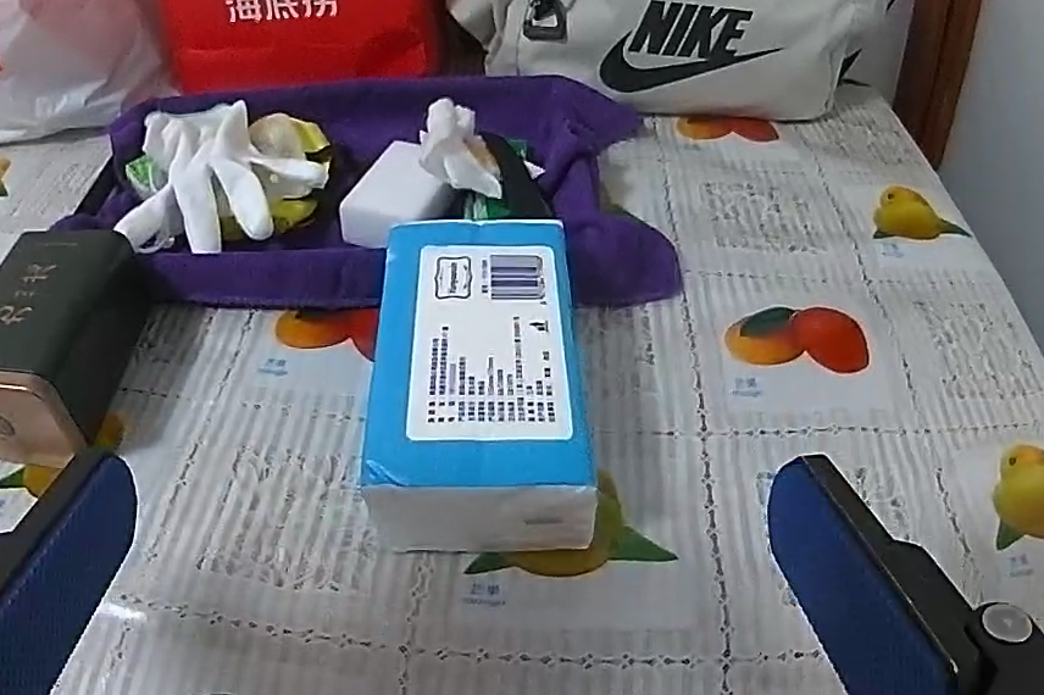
I'm curious how wide the blue tissue pack is. [centimeters] Leave out the unit.
9
